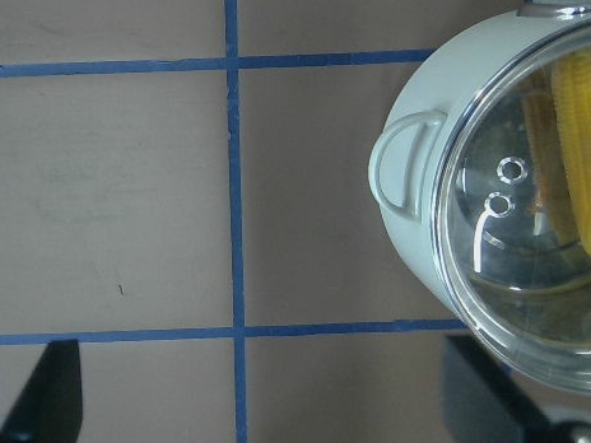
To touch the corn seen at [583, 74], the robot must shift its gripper 9.3 inches right, 3.0 inches up and 9.3 inches forward.
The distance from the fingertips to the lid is 14.4 inches.
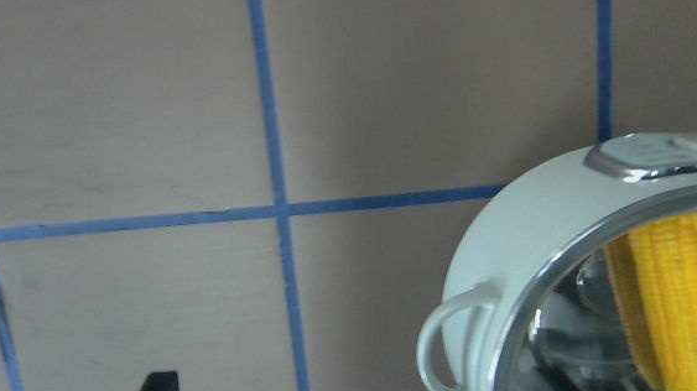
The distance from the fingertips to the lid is 12.2 inches.
